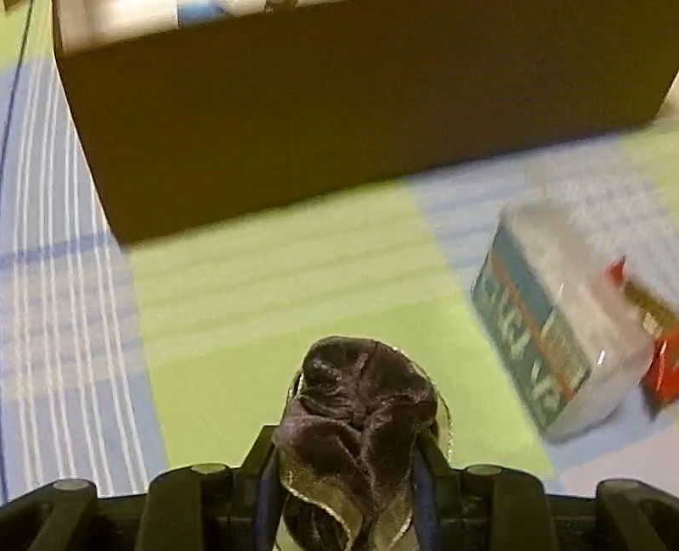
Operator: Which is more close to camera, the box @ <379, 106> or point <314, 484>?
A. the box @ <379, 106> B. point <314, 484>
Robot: B.
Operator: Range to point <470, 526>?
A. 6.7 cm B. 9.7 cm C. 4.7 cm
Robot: B.
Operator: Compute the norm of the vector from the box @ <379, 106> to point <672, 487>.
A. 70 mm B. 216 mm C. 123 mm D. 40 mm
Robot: B.
